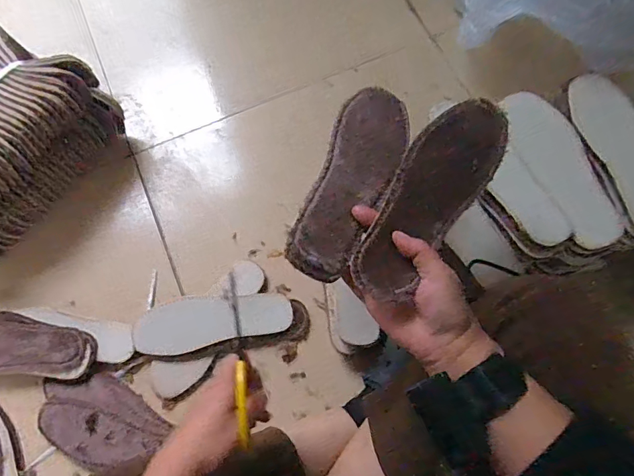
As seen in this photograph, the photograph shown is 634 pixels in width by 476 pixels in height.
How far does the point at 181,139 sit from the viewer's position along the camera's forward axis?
2.622 ft

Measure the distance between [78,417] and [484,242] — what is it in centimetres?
62.7

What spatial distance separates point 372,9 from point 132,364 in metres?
0.992

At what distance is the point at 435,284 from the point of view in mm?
360

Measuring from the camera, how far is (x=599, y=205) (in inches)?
23.80

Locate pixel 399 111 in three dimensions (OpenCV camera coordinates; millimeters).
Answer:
(87, -133, 482)

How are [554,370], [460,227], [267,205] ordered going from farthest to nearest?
[267,205]
[460,227]
[554,370]

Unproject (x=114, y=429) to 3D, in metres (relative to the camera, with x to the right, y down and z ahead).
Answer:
(-0.297, 0.280, 0.591)

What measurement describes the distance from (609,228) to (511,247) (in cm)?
13.8

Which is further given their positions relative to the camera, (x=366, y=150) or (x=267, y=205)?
(x=267, y=205)

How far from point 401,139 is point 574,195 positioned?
0.977 feet

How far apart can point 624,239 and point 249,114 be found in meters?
0.610

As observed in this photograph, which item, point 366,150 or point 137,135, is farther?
point 137,135

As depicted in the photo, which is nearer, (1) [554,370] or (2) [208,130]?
(1) [554,370]

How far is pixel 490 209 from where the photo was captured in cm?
59.1

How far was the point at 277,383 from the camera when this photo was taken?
631 mm

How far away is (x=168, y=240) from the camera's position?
725mm

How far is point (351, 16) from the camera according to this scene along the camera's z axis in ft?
3.794

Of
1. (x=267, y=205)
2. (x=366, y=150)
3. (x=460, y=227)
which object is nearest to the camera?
(x=366, y=150)

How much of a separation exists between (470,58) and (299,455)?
2.452 ft

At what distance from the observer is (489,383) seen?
1.157 feet

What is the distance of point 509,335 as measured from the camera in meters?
0.523

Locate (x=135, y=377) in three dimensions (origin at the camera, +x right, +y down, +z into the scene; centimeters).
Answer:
(-28.1, 21.5, 63.0)
